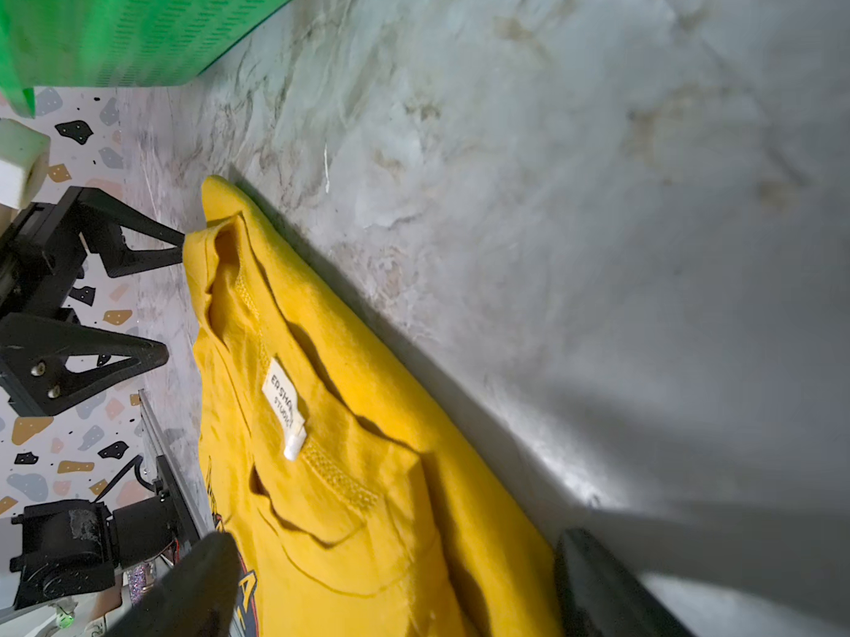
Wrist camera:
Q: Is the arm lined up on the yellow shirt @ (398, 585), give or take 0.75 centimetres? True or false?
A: False.
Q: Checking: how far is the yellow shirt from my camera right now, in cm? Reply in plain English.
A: Its depth is about 10.6 centimetres.
